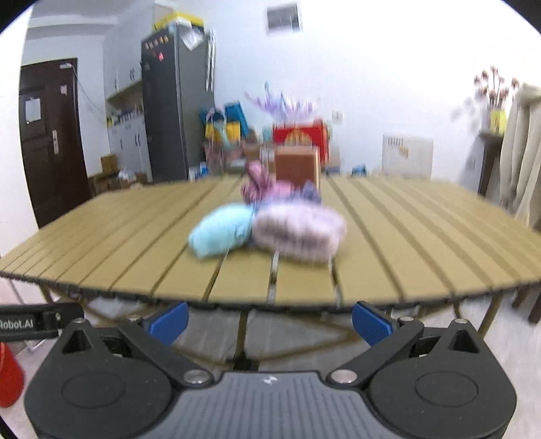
The distance from the camera to the slatted tan folding table at 405,236 comes out to 31.1 cm.
From the look of it, the brown box at 298,165 is 38.9 cm from the camera.
Depth comparison of the point at 115,92 and the dark tall fridge at 176,108: the farther is the point at 115,92.
The estimated depth of the point at 309,111 from the camera is 190.6 cm.
Measured from the camera, the point at 131,168 is 281.3 cm away.
